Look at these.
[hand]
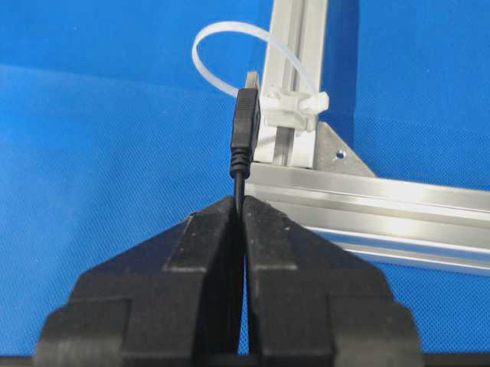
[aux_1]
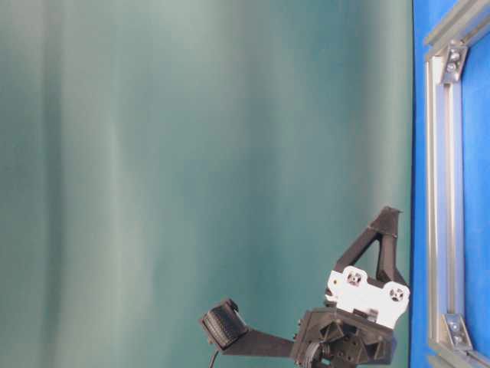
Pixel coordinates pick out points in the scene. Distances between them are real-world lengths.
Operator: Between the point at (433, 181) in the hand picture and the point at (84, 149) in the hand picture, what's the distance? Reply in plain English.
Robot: That's roughly 18 centimeters.
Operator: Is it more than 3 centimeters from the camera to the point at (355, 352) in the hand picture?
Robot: Yes.
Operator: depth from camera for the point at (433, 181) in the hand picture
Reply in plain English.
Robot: Close to 25 centimeters.
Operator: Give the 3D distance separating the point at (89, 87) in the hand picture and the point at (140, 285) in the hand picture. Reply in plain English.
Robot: Just about 22 centimeters.
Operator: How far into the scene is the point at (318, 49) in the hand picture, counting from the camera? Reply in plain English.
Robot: Its depth is about 26 centimeters.
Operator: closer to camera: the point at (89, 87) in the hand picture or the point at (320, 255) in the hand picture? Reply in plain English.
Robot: The point at (320, 255) in the hand picture is in front.
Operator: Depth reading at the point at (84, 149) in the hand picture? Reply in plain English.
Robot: 26 centimeters or so.
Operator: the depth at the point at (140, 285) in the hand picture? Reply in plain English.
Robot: That's 8 centimeters.
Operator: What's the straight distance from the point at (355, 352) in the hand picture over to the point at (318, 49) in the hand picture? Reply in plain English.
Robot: Close to 22 centimeters.
